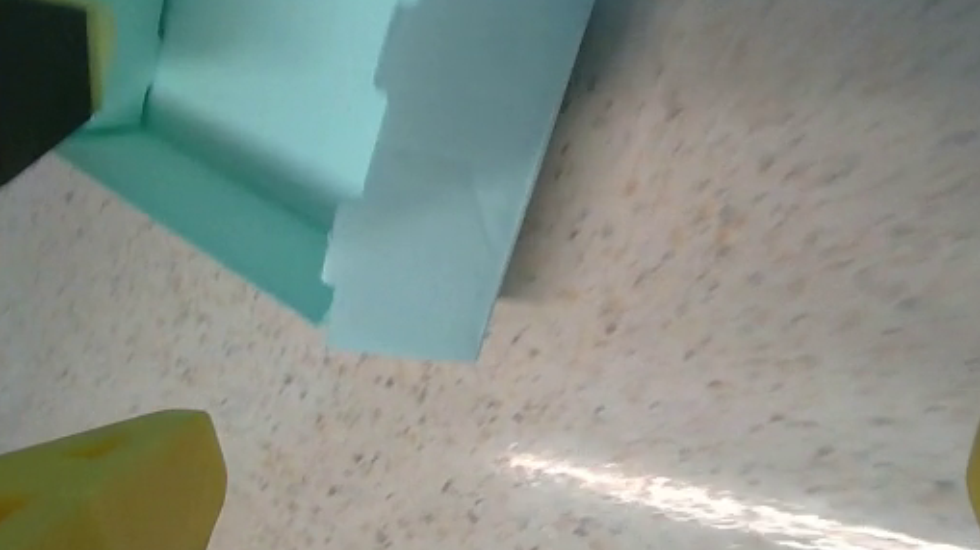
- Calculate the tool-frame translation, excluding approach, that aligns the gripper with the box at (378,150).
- Slide 1.8 inches left and 0.2 inches up.
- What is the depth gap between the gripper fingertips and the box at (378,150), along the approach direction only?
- Approx. 3.1 inches.
